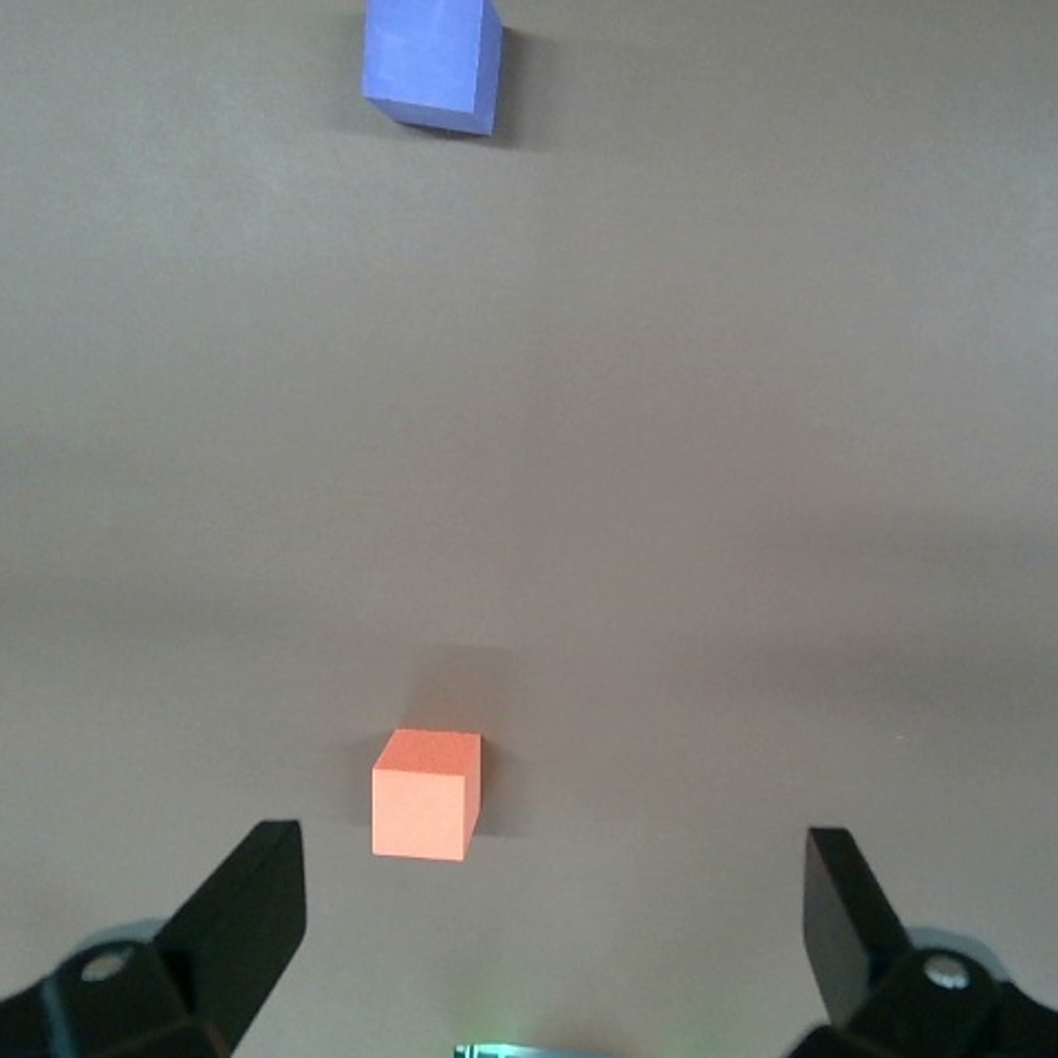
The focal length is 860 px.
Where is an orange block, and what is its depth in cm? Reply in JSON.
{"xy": [428, 770], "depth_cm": 55.1}
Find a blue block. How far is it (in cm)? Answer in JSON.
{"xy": [428, 49], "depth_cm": 43.5}
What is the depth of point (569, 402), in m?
0.540
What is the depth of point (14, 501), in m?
0.561
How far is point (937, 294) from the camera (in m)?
0.519
